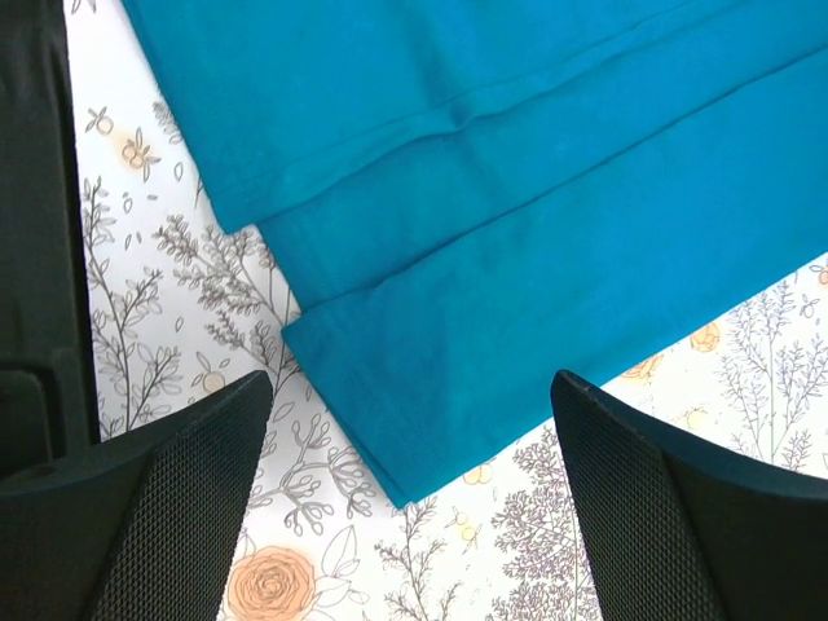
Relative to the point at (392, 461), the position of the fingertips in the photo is higher.
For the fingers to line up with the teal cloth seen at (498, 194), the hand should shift 4 centimetres to the right.
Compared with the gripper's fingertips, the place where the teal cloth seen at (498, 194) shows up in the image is higher.
